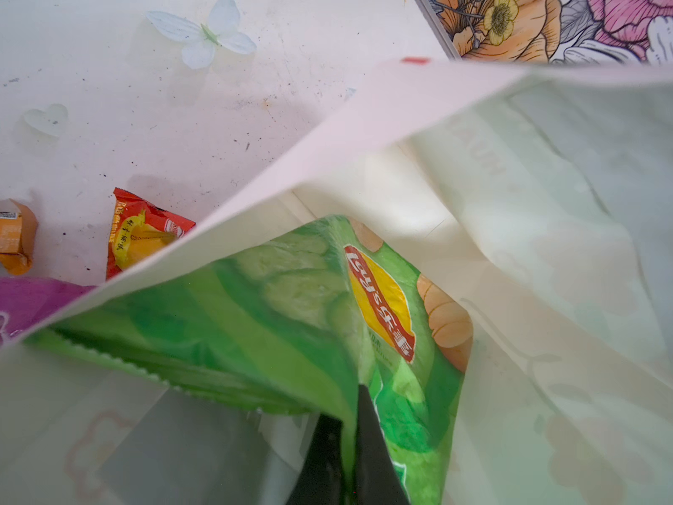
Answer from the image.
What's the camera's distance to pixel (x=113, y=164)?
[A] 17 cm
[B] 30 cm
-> B
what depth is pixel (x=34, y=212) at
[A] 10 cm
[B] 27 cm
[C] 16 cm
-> B
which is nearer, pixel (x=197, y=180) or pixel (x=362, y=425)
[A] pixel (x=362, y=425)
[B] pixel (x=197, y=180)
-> A
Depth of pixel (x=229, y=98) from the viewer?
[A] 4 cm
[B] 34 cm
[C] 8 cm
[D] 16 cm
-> B
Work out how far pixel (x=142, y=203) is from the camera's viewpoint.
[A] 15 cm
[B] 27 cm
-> B
